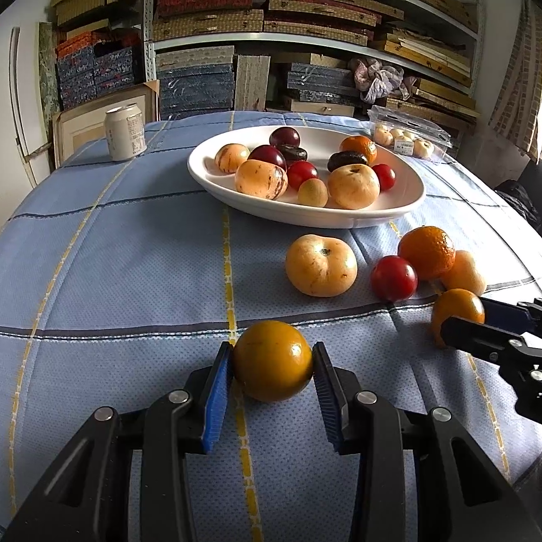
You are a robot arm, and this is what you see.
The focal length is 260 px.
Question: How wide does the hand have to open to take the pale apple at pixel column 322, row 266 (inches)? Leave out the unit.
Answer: 1.8

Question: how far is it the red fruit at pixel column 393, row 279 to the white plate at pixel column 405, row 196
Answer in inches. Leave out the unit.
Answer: 5.3

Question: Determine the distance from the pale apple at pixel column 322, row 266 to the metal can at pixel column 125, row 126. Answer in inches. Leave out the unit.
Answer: 14.4

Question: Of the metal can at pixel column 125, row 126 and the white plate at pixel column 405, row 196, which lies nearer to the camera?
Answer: white plate

